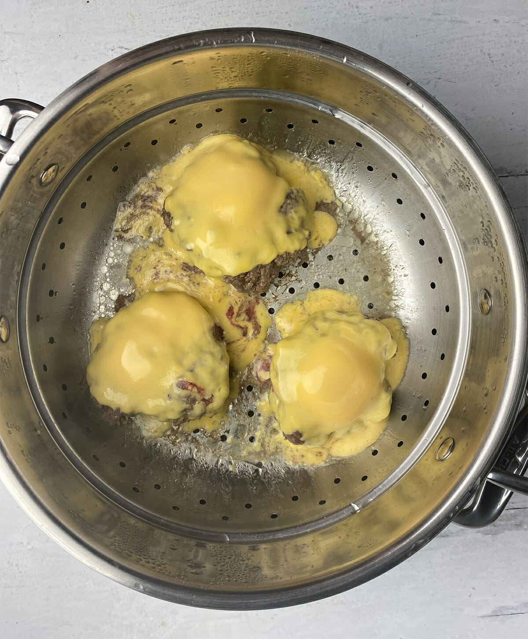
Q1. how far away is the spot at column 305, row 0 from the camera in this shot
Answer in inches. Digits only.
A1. 13.1

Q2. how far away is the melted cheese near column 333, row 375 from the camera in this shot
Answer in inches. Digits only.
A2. 11.7

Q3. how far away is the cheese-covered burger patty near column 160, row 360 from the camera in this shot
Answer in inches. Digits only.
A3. 11.7

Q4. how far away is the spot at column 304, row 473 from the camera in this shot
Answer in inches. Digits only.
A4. 13.2

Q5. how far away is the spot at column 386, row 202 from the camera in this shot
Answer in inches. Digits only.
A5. 13.2

